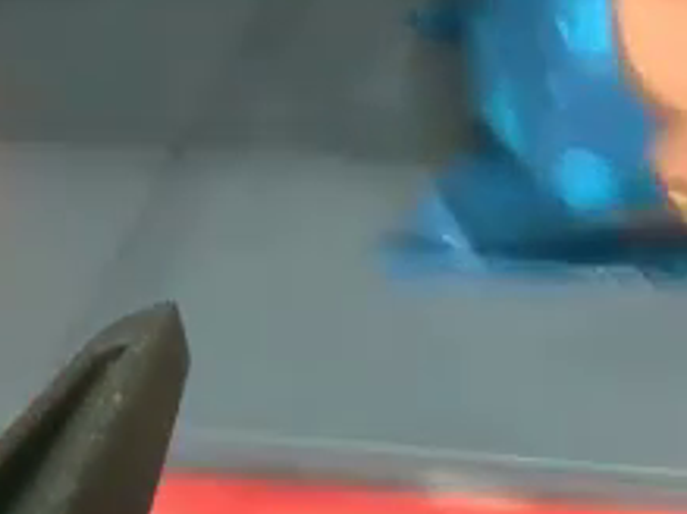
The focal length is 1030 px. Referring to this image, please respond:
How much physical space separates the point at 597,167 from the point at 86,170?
0.178 m

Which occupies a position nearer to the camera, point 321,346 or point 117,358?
point 117,358

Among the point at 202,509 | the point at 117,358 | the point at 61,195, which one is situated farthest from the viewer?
the point at 61,195

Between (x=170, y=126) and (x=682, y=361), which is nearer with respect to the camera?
(x=682, y=361)

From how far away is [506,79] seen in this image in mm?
270

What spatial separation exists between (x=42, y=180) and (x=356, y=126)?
10.3cm

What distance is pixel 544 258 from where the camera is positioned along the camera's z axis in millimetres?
291

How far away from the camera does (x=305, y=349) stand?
0.913 feet

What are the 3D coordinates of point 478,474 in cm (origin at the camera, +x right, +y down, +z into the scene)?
(3.1, 5.1, 23.5)

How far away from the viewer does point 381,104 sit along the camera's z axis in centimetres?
37.0

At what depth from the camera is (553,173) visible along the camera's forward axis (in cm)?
26.5

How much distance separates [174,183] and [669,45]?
168mm

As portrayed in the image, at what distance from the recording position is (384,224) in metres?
0.317

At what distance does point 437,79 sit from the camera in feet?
1.241

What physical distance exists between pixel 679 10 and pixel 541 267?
81 mm

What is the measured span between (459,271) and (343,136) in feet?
0.271

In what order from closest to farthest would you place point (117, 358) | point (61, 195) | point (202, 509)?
point (117, 358)
point (202, 509)
point (61, 195)

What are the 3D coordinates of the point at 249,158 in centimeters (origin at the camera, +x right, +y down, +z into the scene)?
(-3.0, -3.2, 35.3)

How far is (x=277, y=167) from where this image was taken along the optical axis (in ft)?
1.137

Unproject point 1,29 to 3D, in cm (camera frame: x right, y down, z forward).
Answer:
(-13.2, -8.8, 44.2)

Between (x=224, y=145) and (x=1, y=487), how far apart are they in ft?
0.894

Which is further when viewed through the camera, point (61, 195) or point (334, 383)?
point (61, 195)

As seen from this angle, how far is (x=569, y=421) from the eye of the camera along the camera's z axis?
0.244 metres
